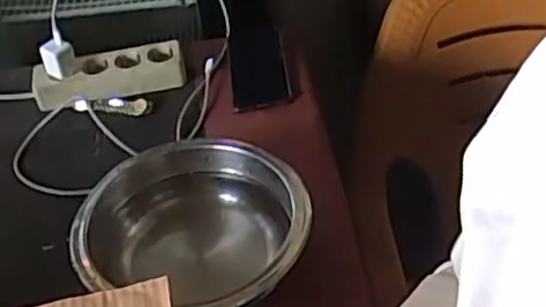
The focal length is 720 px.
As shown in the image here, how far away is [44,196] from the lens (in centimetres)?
82.6

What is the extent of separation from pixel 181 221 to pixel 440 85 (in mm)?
563

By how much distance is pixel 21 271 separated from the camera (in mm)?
766

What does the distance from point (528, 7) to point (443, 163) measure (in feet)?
0.939

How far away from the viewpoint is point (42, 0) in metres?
1.216

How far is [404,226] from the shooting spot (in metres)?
1.167

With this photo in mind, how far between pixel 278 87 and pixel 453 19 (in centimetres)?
31.9

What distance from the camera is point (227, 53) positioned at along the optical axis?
100.0 centimetres

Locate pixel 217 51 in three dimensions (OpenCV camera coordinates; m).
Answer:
(-0.079, -0.146, 1.034)

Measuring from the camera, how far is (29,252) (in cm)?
78.2

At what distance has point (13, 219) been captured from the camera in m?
0.803

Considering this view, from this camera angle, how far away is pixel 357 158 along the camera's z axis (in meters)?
1.141

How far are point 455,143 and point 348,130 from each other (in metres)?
0.186

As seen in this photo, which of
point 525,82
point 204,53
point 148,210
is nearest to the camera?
point 525,82

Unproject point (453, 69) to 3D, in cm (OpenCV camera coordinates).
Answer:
(28.6, -13.3, 116.0)

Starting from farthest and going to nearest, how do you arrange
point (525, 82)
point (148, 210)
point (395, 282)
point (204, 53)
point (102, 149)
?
point (395, 282), point (204, 53), point (102, 149), point (148, 210), point (525, 82)

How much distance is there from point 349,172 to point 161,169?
43.8 cm

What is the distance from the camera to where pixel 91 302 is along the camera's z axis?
535 millimetres

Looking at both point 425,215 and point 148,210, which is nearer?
point 148,210

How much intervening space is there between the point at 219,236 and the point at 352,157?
0.407 metres

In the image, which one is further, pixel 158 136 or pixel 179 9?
pixel 179 9

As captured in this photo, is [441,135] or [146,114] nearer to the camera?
[146,114]

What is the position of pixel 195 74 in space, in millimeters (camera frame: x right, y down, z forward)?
(-110, -112, 1025)
